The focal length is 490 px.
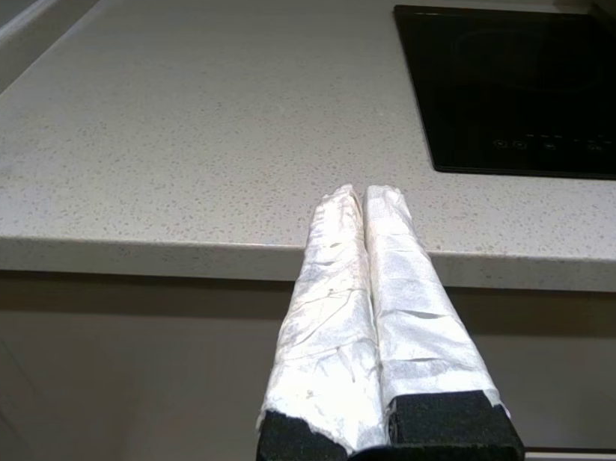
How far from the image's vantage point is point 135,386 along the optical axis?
591mm

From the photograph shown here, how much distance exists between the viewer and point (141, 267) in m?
0.411

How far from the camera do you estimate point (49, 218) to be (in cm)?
41.1

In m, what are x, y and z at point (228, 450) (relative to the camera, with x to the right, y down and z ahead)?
(-0.116, 0.321, 0.702)

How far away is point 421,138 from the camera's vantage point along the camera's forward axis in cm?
50.6

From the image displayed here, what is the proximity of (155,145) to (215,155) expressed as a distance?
0.063m

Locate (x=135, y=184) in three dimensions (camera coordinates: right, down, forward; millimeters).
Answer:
(-158, -43, 445)

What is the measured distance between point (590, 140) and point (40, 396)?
0.722m

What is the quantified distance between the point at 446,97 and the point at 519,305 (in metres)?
0.250

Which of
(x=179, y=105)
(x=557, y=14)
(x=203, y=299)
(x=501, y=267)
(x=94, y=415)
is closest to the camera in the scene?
(x=501, y=267)

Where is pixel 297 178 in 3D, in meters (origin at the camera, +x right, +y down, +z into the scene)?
(-0.010, -0.049, 0.454)

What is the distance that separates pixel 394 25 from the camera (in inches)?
28.62

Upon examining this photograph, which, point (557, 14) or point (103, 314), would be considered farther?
point (557, 14)

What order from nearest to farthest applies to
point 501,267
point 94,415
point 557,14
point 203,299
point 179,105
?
point 501,267
point 203,299
point 179,105
point 94,415
point 557,14

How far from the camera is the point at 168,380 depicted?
578mm

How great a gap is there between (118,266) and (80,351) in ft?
0.650

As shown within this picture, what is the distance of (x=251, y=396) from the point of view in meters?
0.591

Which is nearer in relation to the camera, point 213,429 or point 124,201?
point 124,201

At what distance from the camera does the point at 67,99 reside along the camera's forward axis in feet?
1.800

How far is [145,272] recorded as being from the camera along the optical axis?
0.413 meters

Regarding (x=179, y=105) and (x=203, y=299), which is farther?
(x=179, y=105)

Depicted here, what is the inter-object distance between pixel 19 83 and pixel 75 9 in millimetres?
199

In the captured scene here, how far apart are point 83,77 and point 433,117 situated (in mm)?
418
